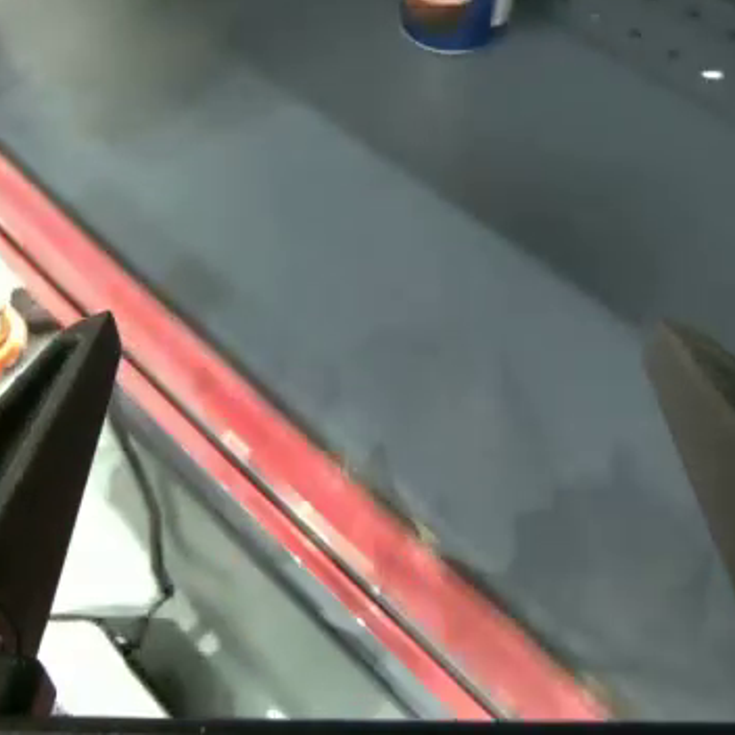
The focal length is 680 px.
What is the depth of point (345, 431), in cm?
31.0
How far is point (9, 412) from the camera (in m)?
0.09
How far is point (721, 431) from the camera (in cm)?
9.7
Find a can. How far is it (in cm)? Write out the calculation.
Pixel: (445, 21)
Opposite edges: (401, 18), (508, 18)
Span in pixels = 508 − 401 = 107 px
Real span ≈ 6.5 cm
Distance = focal length × real span / span in pixels = 680 × 6.5 / 107 = 41.3 cm
